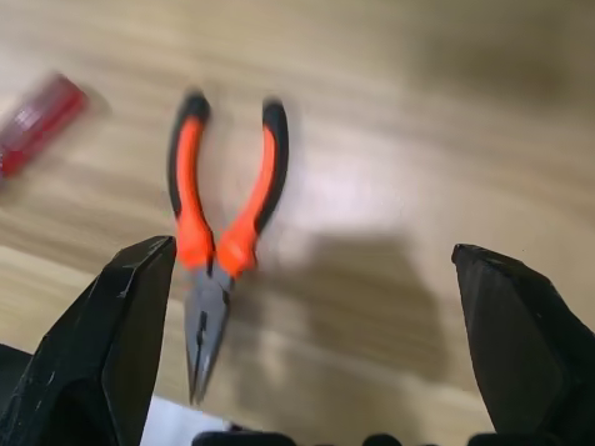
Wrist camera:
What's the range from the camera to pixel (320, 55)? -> 0.275 m
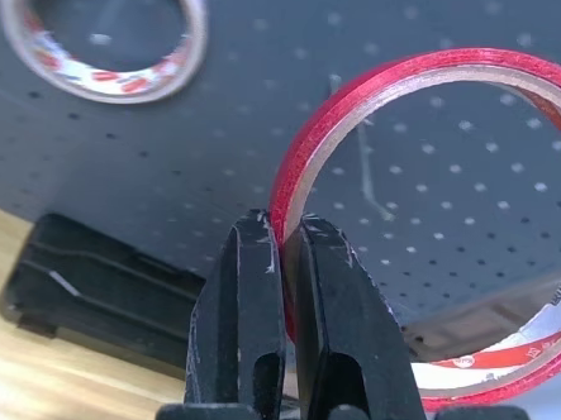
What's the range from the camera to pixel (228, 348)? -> 0.081 m
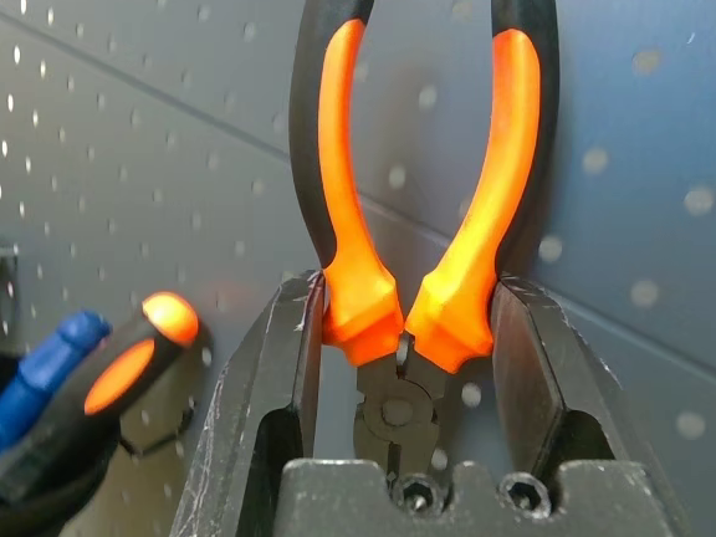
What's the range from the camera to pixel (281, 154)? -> 0.178 m
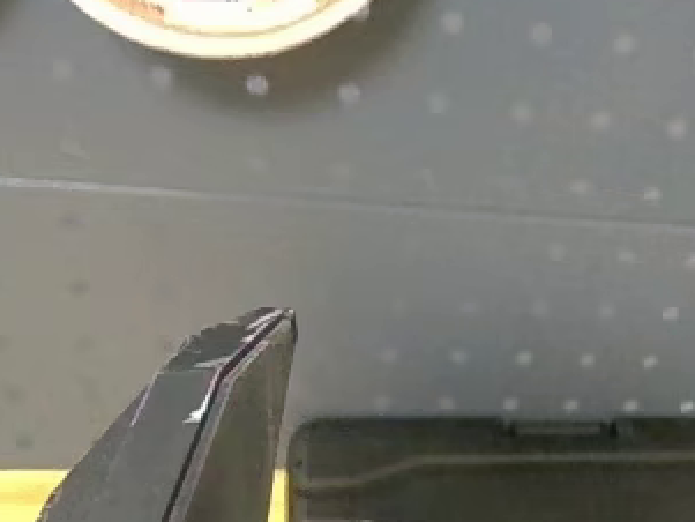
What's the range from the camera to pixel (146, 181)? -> 0.265 m
